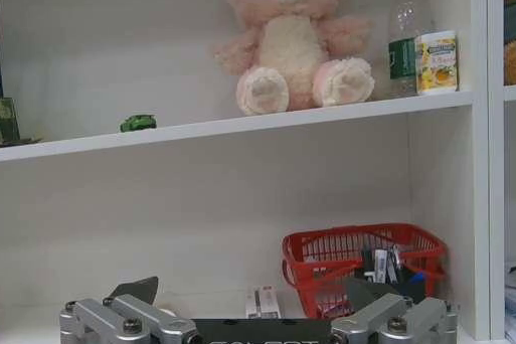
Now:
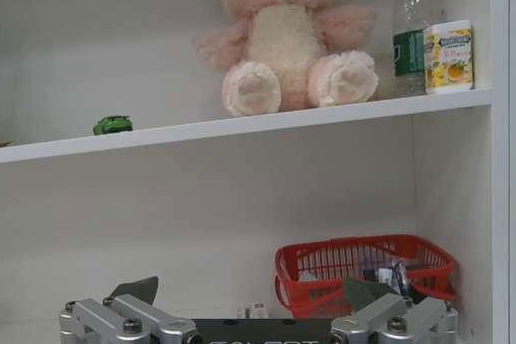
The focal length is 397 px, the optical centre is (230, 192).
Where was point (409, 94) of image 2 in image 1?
[402, 95]
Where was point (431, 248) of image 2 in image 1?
[423, 235]
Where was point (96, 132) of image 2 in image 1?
[123, 129]
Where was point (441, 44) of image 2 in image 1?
[429, 52]
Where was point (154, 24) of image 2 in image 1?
[172, 31]
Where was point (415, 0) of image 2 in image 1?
[408, 12]
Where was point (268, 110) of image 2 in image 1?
[277, 109]
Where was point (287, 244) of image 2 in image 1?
[293, 232]
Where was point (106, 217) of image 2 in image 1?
[126, 208]
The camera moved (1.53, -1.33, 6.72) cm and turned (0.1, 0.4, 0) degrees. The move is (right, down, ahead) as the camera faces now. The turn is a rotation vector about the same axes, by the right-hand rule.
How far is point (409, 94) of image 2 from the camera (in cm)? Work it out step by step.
Same point in image 1: (402, 95)
Lens distortion: small
Corrected for the turn = (402, 95) rotated by (-0.1, -0.4, 0) degrees = (399, 96)
Shift in x = 399 - 409 = -10 px
Pixels from centre = 399 - 230 = 169 px
Depth = (focal length * move right - pixels from centre * move ahead) / shift = (397 * 1.53 - 169 * 6.72) / (-10) = (607.41 - 1135.68) / (-10) = -528.27 / (-10) = 52.8 cm
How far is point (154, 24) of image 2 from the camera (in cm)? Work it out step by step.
Same point in image 1: (172, 31)
Lens distortion: small
Corrected for the turn = (172, 31) rotated by (-0.1, -0.4, 0) degrees = (169, 32)
Shift in x = 169 - 154 = 15 px
Pixels from centre = 169 - 230 = -61 px
Depth = (focal length * move right - pixels from centre * move ahead) / shift = (397 * 1.53 - (-61) * 6.72) / 15 = (607.41 - (-409.92)) / 15 = 1017.33 / 15 = 67.8 cm
